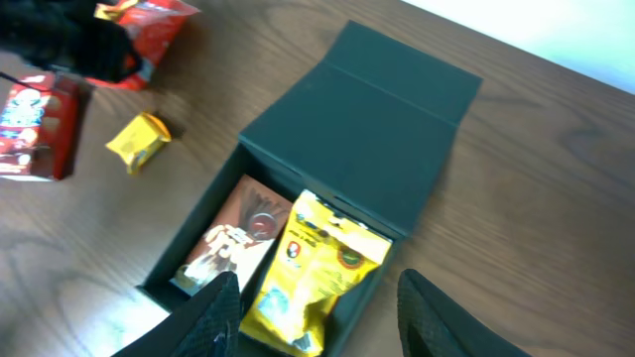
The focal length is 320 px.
The gap from the gripper tips to the yellow pack at 329,252 is around 24 centimeters.
